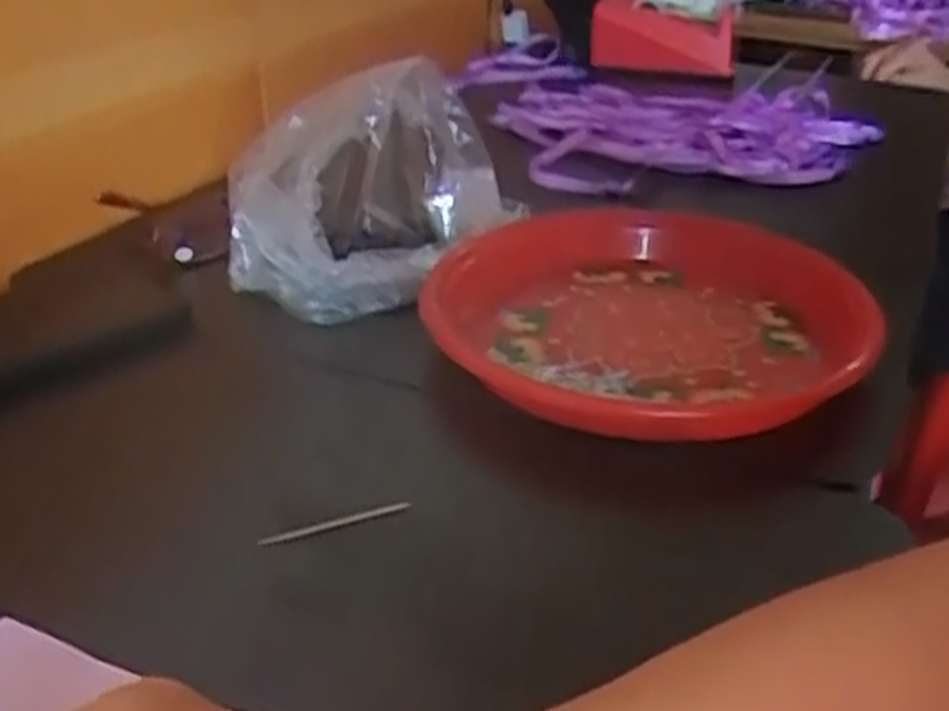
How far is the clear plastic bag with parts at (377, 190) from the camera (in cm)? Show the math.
Edge pixels: (227, 274), (478, 128)
Actual size ~ 16.2 cm
Apparent size = sqrt((478 - 227)**2 + (274 - 128)**2) = 290 px
Focal length ~ 1050 px
Depth = focal length * actual size / apparent size = 1050 * 16.2 / 290 = 58.7 cm
